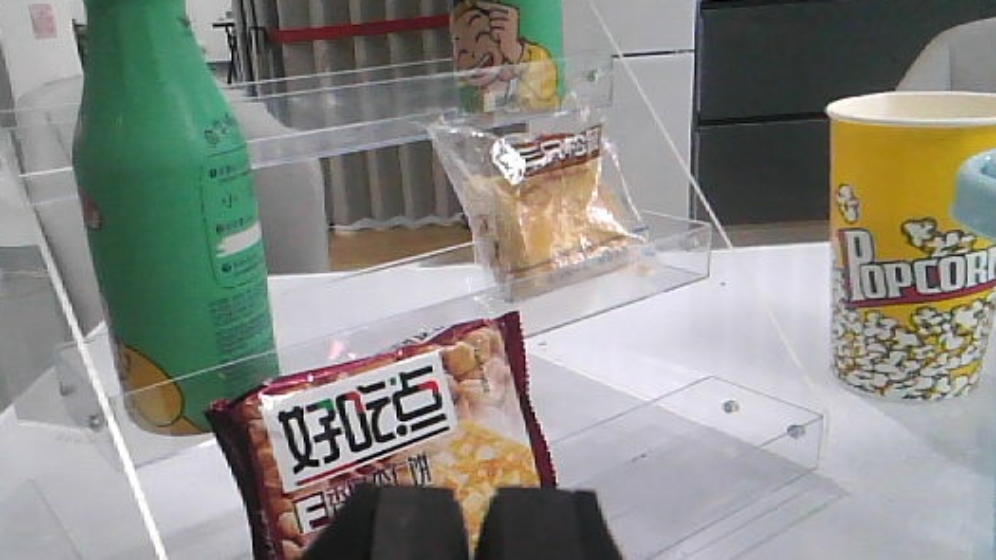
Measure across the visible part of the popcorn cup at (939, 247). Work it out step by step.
Physical size: about 19.7 cm
Opposite edges: (939, 92), (939, 399)
Size in pixels = 399 - 92 = 307 px
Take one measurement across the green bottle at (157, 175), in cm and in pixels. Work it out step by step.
Physical size: about 6.4 cm
Opposite edges: (78, 190), (248, 160)
Size in pixels = sqrt((248 - 78)^2 + (190 - 160)^2) = 173 px
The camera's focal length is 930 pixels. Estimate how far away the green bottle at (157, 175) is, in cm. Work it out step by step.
Distance from the camera = focal length * physical size / size in pixels = 930 * 6.4 / 173 = 34.4 cm
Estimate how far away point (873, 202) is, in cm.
55.1
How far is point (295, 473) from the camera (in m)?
0.348
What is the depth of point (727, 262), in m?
0.887
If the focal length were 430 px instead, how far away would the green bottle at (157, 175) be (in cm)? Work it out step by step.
Distance from the camera = focal length * physical size / size in pixels = 430 * 6.4 / 173 = 15.9 cm
